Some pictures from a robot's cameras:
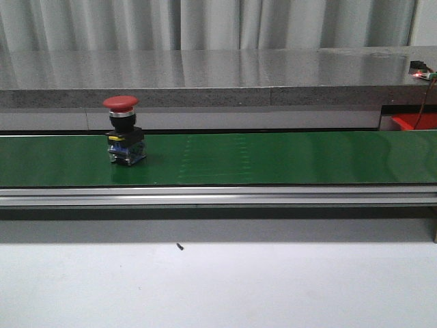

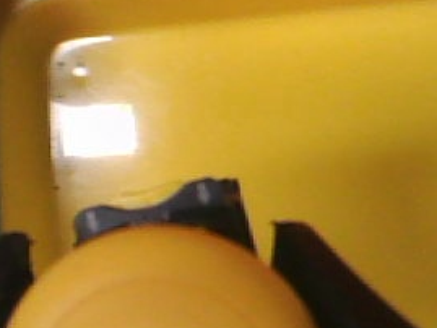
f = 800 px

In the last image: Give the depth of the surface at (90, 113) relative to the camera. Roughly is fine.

285 mm

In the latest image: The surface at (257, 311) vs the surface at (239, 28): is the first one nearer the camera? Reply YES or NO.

YES

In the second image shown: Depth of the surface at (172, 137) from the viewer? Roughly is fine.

287 mm

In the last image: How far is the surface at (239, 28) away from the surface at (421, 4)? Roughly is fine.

64 mm

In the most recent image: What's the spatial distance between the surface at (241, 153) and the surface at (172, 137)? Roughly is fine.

25 mm

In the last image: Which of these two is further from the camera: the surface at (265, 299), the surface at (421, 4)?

the surface at (421, 4)

